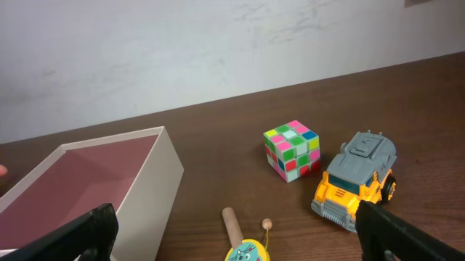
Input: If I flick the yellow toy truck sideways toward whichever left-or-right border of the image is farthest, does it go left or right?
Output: left
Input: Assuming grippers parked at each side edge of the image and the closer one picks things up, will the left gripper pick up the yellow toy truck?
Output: no
